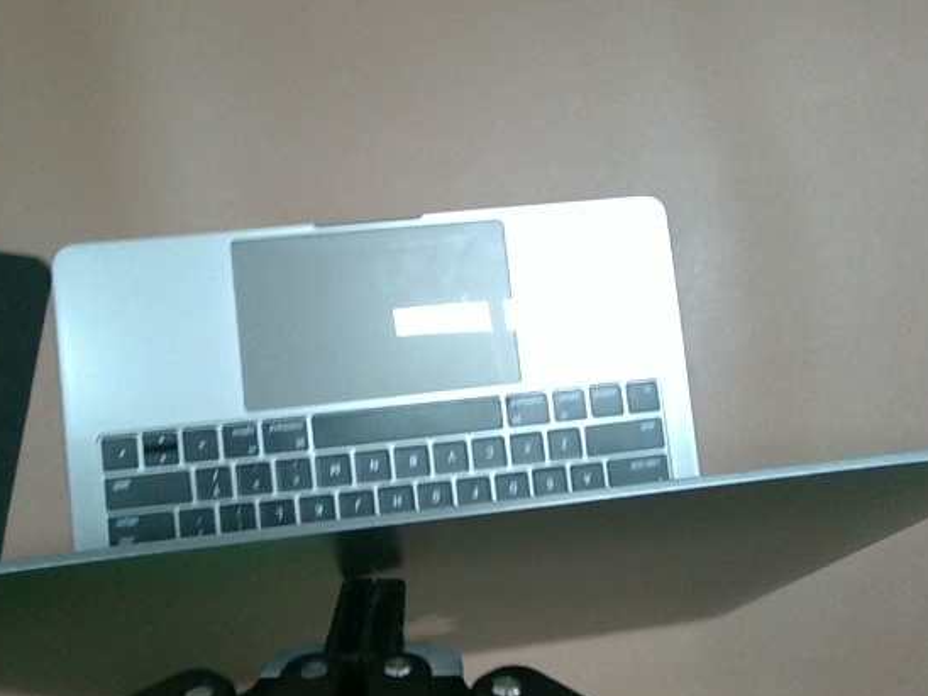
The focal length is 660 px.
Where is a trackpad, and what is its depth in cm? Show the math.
Position in the image: (376, 314)
Edge pixels: (238, 326), (508, 299)
Apparent span = √((508 - 238)² + (326 - 299)²) = 271 px
Actual span ≈ 13.3 cm
Distance from the camera = focal length × actual span / apparent span = 660 × 13.3 / 271 = 32.4 cm
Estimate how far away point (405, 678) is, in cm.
11.4
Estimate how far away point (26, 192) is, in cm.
32.2
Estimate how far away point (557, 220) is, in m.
0.335
